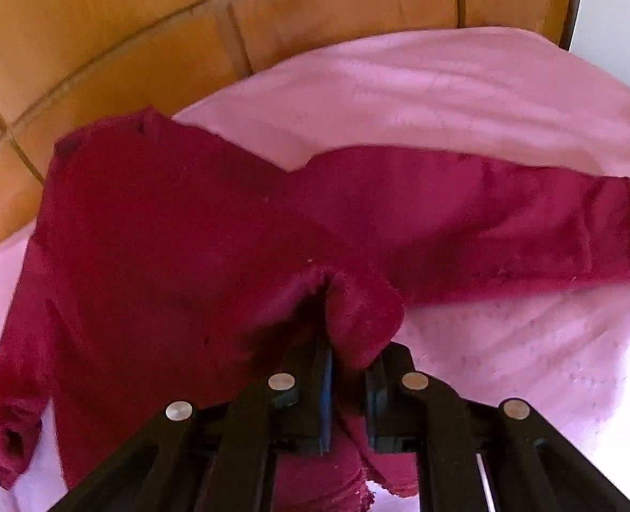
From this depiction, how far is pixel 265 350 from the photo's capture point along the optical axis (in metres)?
0.113

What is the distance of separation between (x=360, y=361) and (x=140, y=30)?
43.0 cm

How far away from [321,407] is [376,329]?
0.093ft

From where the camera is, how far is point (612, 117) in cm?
20.3

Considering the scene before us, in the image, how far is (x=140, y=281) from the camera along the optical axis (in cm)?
15.6

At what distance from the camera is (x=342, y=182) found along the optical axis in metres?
0.192

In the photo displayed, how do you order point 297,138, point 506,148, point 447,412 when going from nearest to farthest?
point 447,412
point 506,148
point 297,138

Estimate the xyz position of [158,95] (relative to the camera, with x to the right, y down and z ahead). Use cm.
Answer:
(-20.7, -20.3, 35.6)

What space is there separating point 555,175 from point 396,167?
115 mm

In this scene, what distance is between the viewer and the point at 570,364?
13.1 centimetres

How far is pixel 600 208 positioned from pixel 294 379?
8.85 inches

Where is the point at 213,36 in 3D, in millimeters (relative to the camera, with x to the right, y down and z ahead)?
(-135, -270, 331)

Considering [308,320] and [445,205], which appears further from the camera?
[445,205]

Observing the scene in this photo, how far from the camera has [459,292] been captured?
0.161 meters

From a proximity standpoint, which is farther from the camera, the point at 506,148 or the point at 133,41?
the point at 133,41

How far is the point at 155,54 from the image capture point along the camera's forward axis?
32.1 centimetres

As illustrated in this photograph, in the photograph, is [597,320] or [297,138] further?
[297,138]

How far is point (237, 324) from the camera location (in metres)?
0.112

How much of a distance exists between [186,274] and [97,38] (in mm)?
369

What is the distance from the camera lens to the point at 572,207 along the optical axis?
0.168 m

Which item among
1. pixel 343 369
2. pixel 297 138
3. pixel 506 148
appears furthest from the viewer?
pixel 297 138

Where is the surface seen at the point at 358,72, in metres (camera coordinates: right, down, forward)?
(0.044, -0.194, 0.308)

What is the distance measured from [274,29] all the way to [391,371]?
422 millimetres
